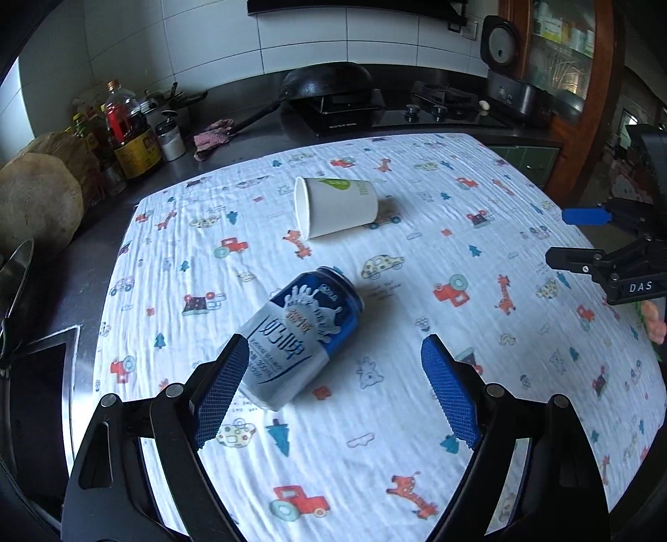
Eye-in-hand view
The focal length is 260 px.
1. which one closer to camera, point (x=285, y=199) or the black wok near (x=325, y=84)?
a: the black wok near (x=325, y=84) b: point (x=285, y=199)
b
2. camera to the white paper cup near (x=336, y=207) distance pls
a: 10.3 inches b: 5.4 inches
a
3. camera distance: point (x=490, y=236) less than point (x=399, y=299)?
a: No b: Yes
a
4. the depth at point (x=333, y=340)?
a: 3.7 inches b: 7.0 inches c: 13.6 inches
b
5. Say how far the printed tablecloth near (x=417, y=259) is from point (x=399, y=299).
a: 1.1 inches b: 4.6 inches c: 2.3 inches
c
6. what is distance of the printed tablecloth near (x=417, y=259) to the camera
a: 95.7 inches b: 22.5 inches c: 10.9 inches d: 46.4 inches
c
